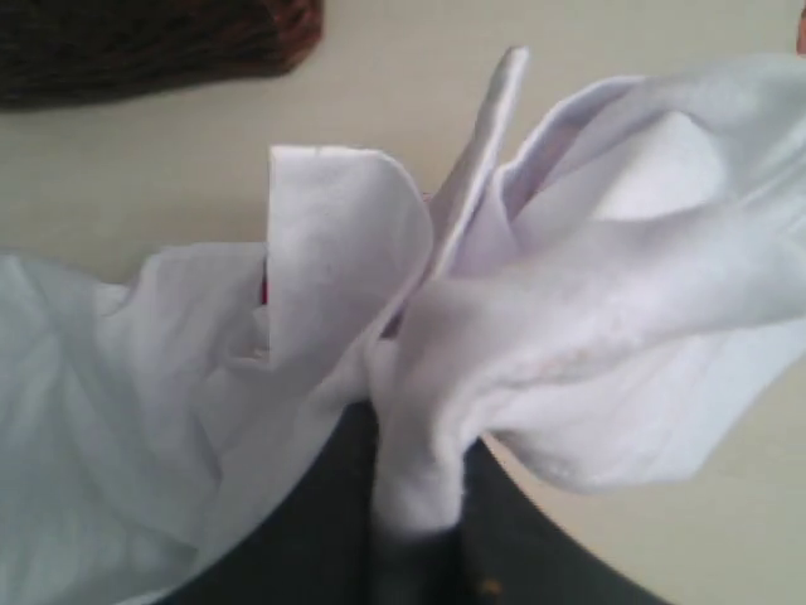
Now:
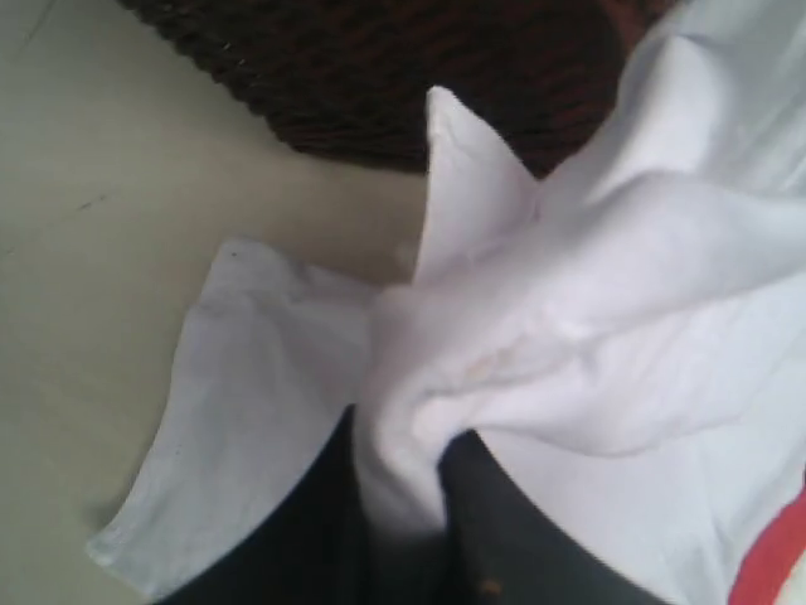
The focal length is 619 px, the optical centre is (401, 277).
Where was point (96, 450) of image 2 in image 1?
out of view
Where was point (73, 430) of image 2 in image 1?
out of view
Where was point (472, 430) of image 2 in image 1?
on the gripper
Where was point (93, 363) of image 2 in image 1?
out of view
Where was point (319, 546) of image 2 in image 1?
on the gripper
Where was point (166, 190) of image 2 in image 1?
out of view
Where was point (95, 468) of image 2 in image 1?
out of view
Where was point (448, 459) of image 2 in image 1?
on the gripper
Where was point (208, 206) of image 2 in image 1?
out of view
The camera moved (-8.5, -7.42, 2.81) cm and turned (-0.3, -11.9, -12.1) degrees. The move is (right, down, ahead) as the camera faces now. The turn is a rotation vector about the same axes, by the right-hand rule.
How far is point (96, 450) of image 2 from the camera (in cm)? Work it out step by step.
Match in image 1: out of view, so can't triangulate
Depth by eye ≈ 41.6 cm
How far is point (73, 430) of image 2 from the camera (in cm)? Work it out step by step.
Match in image 1: out of view, so can't triangulate
Depth by eye ≈ 43.6 cm
